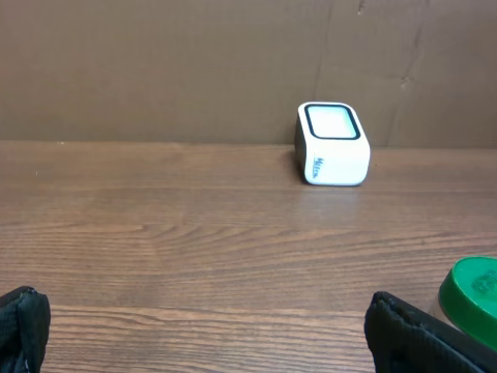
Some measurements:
Query: Left or right of the gripper: the ridged green plastic lid?
A. right B. left
Result: A
Query: Left or right of the gripper: the white barcode scanner?
A. left B. right
Result: B
Query: how far do the fingers have to go forward to get to the ridged green plastic lid
A. 0.9cm B. 1.9cm C. 4.2cm D. 9.2cm
Result: D
Query: How far is the white barcode scanner in front of your fingers, counting only the gripper's forward direction?
A. 37.9cm B. 64.4cm
Result: A
